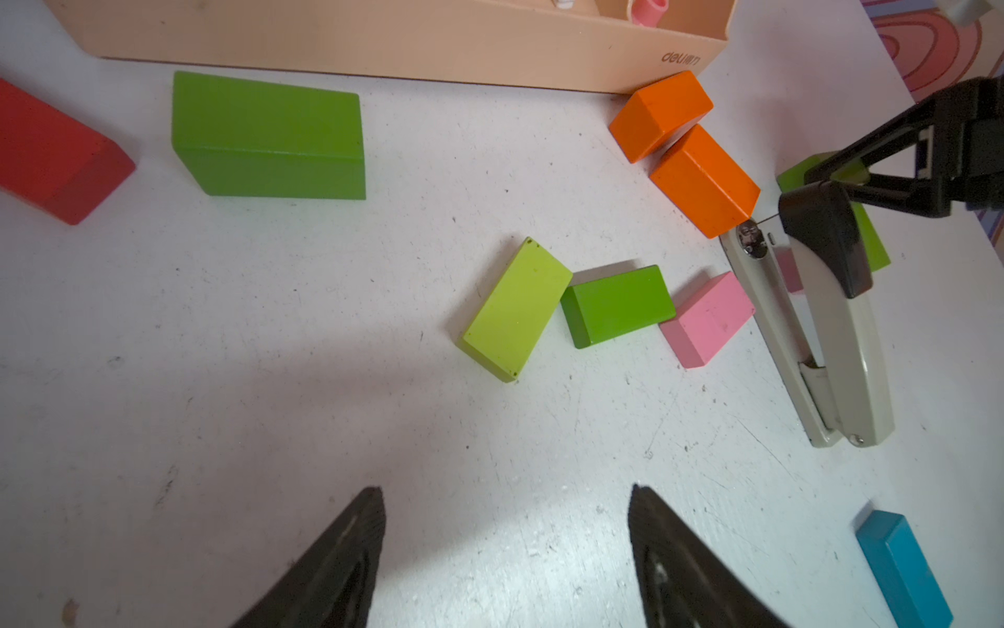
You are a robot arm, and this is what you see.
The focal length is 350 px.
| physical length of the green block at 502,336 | 0.060 meters |
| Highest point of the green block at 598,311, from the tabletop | 0.015 meters |
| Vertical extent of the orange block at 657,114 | 0.029 meters |
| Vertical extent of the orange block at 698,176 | 0.028 meters |
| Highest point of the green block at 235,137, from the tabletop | 0.029 meters |
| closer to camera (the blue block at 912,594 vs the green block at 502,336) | the green block |
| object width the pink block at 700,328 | 0.031 meters |
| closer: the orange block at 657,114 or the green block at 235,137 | the green block |
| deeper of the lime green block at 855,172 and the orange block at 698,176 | the lime green block |
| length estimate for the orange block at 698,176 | 0.062 meters |
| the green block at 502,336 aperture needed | 0.028 meters |
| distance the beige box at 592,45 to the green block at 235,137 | 0.177 meters |
